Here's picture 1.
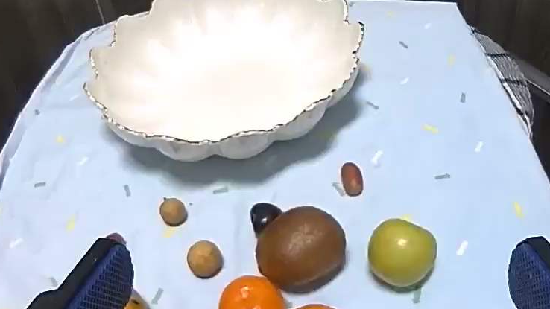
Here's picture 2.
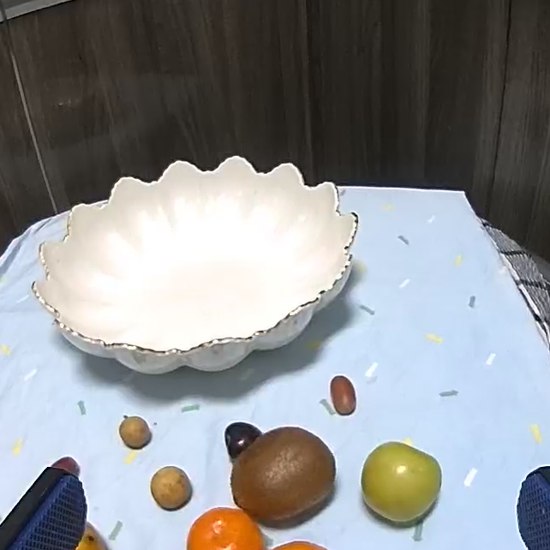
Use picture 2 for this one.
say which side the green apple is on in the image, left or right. right
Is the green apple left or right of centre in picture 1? right
